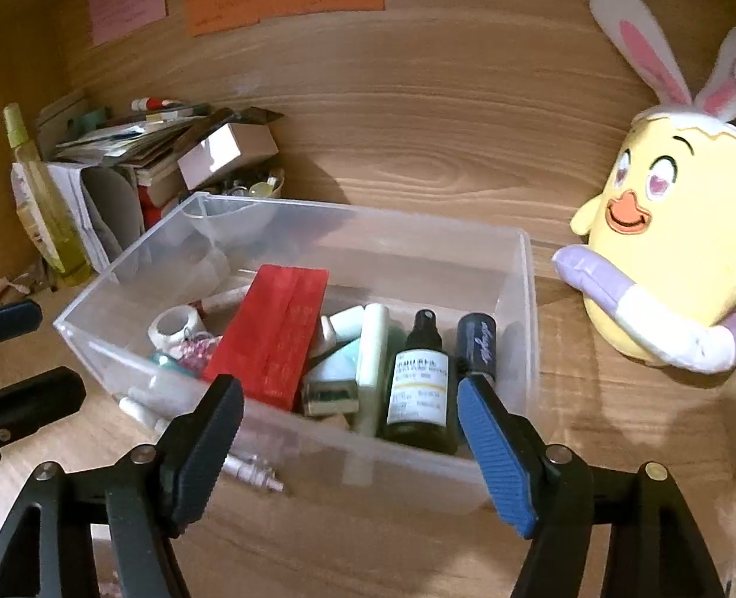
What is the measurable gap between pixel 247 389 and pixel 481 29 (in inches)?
12.14

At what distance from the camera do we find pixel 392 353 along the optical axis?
21.4cm

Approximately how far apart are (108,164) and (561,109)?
389mm

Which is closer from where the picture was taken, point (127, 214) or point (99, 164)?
point (99, 164)

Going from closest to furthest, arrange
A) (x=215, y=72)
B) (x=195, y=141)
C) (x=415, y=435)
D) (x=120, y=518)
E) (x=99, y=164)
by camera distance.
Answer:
(x=120, y=518) < (x=415, y=435) < (x=99, y=164) < (x=195, y=141) < (x=215, y=72)

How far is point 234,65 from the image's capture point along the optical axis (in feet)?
0.97

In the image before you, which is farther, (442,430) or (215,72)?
(215,72)

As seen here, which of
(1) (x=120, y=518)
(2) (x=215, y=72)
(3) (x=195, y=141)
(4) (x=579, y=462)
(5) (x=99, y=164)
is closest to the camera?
(1) (x=120, y=518)

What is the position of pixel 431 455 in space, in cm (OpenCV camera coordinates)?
(2.2, 5.3, 11.6)

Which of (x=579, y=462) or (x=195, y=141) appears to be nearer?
(x=579, y=462)

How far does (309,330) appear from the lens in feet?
0.73

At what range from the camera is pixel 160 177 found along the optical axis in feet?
0.96

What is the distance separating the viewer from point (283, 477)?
0.591 feet

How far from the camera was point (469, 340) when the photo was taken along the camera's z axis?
213 mm

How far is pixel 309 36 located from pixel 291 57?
28mm

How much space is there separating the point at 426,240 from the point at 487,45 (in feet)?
0.57

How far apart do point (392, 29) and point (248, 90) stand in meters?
0.16

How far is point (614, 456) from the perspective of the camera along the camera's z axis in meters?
0.17

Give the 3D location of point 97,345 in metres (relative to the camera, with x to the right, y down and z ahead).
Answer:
(-0.141, 0.026, 0.153)

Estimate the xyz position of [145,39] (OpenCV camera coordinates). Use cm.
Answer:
(-25.5, -30.1, 28.5)

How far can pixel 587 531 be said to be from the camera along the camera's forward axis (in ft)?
0.16

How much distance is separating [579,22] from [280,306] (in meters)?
0.32

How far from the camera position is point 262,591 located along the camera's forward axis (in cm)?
13.1
